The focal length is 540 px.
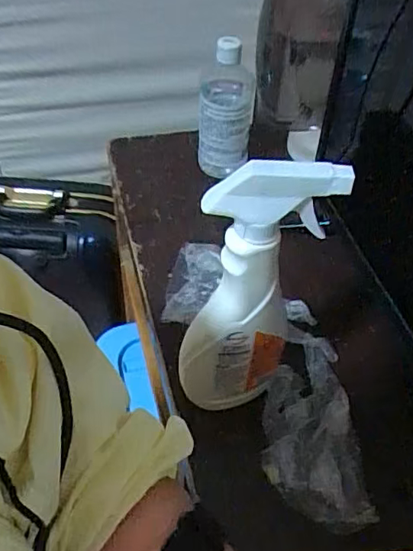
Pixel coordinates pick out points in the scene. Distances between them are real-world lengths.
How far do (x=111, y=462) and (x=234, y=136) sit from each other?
56.0 centimetres

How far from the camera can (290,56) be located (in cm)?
70.0

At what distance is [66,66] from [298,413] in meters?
0.984

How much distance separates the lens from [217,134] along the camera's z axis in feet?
2.408

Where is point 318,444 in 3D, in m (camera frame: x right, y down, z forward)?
(0.101, 0.152, 0.477)

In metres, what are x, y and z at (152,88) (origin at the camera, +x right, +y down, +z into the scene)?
(-0.118, -0.408, 1.198)

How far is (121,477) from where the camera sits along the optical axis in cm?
26.2

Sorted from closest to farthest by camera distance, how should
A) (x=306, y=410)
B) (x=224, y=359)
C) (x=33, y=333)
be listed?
1. (x=33, y=333)
2. (x=224, y=359)
3. (x=306, y=410)

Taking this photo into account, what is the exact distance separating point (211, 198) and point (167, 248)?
1.042 feet

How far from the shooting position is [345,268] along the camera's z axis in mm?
658

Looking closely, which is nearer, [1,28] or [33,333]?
[33,333]

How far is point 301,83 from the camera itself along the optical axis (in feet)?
2.460

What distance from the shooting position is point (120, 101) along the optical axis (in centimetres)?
122.1

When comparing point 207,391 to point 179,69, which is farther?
point 179,69

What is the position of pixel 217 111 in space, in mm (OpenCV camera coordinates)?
(14, -215, 715)

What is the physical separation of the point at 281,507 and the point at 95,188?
2.898 feet

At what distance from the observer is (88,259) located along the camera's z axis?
44.14 inches

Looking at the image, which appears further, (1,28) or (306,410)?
(1,28)

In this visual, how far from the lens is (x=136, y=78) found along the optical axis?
1.167m

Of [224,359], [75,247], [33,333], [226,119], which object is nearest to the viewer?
[33,333]

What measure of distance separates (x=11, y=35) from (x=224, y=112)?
0.686m

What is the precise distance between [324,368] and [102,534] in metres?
0.334

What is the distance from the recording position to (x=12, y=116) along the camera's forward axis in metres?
1.219
